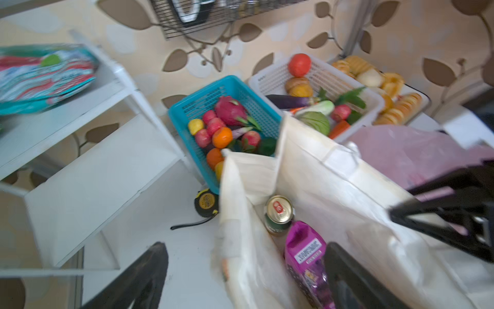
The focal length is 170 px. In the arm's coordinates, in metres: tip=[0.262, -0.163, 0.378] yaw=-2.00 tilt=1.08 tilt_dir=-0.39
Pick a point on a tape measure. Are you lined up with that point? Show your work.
Tape measure: at (206, 203)
Going straight down, the gripper lands at: (255, 273)
Error right in the picture ≈ -0.127 m
Error up in the picture ≈ 0.153 m
Picture right, in the arm's axes = (cos(yaw), sin(yaw)) = (cos(-2.00), sin(-2.00)) = (-0.416, -0.909)
Picture up, in the arm's axes = (-sin(yaw), cos(yaw)) = (0.909, -0.416)
Move = error right × picture right + error up × picture up = -0.127 × (-0.416, -0.909) + 0.153 × (0.909, -0.416) = (0.192, 0.052) m
Goal = tip + move = (0.262, -0.163) + (0.192, 0.052) = (0.454, -0.111) m
Length of the move = √(0.192² + 0.052²) = 0.199 m
Lined up (within 0.02 m)? 0.199 ≥ 0.02, so no
